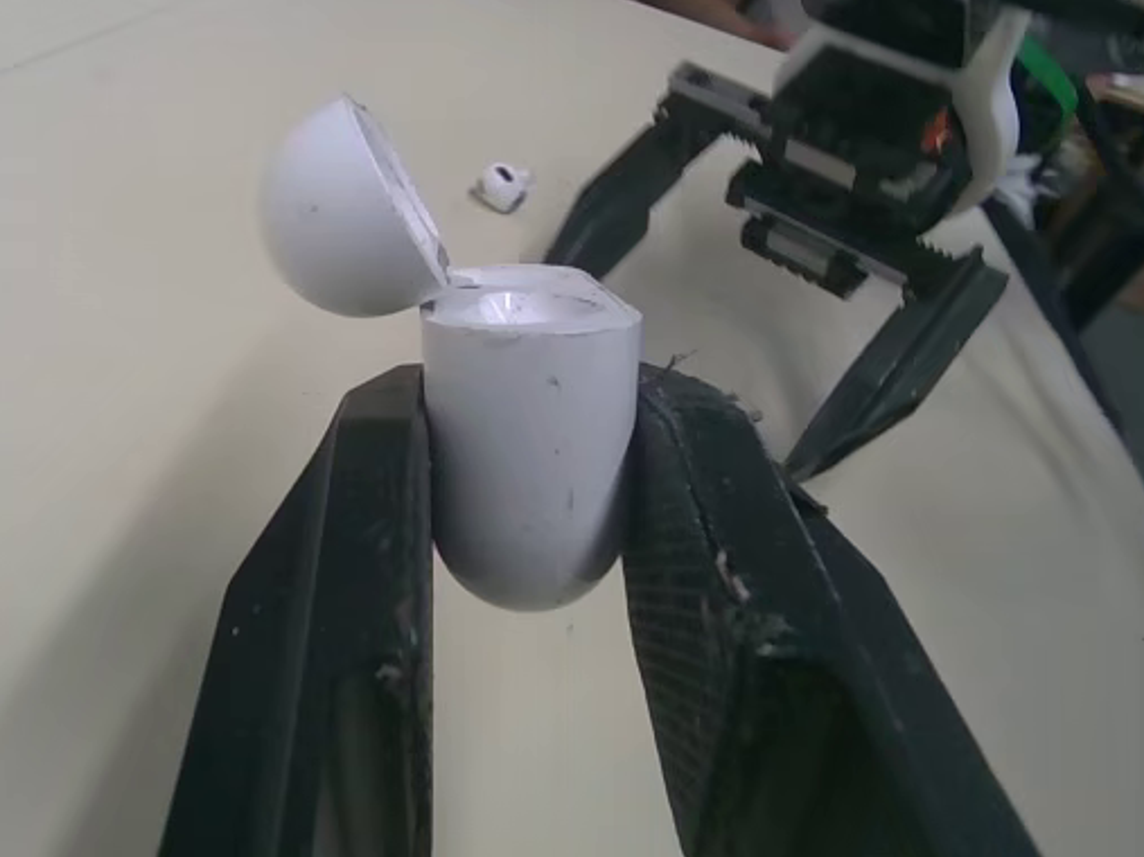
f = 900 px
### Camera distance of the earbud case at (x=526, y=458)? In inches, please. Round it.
3

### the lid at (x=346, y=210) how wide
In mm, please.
15

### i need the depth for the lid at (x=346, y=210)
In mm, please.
81

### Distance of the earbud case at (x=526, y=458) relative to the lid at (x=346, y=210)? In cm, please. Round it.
3

